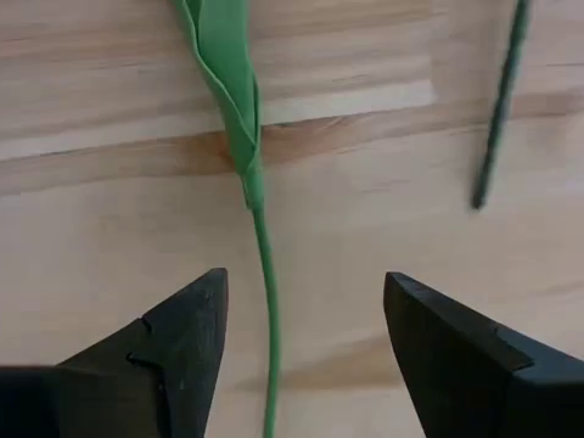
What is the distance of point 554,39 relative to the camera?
0.160m

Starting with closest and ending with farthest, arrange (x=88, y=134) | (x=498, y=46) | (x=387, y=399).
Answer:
(x=88, y=134)
(x=498, y=46)
(x=387, y=399)

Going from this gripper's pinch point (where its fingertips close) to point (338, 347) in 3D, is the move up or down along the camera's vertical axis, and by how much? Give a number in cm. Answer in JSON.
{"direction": "down", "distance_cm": 3.5}

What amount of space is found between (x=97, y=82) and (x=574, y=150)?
0.192 m

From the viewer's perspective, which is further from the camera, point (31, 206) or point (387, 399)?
point (387, 399)

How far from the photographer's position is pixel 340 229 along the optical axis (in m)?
0.159

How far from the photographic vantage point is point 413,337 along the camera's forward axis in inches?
3.51

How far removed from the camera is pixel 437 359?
0.079m

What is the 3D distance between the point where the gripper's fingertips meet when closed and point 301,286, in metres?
0.051

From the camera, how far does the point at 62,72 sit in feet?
0.423

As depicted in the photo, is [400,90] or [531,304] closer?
[400,90]

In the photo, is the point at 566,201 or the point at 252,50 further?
the point at 566,201

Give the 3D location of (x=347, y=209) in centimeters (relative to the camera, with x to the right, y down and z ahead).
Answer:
(2.2, -0.4, 15.8)

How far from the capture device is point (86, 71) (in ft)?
0.428

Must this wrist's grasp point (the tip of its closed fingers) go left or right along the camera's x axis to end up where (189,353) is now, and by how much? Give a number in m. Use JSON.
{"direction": "left", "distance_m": 0.025}

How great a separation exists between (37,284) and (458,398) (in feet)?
0.467

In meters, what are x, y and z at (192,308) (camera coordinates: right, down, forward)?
(-0.020, 0.018, 0.079)

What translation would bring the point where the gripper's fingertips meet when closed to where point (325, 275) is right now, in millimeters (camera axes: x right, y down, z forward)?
(8, 3, 52)

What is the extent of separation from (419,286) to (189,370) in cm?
5.6

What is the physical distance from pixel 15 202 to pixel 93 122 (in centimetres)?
4.0

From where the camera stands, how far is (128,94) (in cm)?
13.4

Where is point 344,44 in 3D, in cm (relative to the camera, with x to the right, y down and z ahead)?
(1.9, -6.4, 14.5)

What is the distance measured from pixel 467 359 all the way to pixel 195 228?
0.346 feet

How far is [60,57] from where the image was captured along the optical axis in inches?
5.03

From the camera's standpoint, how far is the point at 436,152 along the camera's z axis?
0.526ft

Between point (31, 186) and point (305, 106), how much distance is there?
102mm

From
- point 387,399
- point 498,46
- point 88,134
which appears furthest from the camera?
point 387,399
